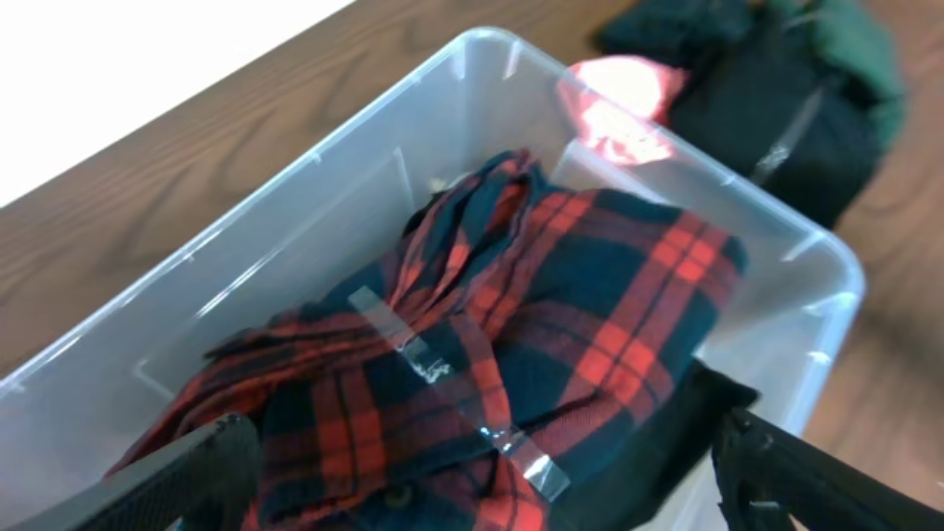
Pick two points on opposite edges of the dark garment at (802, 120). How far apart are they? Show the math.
True size ≈ 17.2 cm
Edge pixels: (710, 62), (875, 166)
Size in pixels = √((875 − 710)² + (166 − 62)²) = 195 px
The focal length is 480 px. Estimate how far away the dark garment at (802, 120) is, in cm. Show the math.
Depth = focal length × true size / size in pixels = 480 × 17.2 / 195 = 42.3 cm
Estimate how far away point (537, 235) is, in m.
0.278
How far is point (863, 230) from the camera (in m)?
0.448
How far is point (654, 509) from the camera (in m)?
0.244
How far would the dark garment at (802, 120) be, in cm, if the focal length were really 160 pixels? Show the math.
Depth = focal length × true size / size in pixels = 160 × 17.2 / 195 = 14.1 cm
